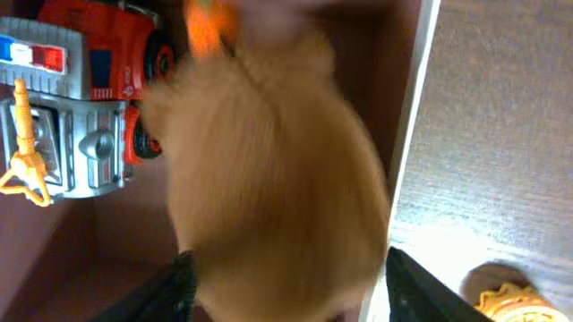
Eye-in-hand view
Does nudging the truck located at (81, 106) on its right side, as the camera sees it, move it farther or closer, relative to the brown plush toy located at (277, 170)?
farther
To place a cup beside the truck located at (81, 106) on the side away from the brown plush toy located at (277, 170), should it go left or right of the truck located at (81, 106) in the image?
left
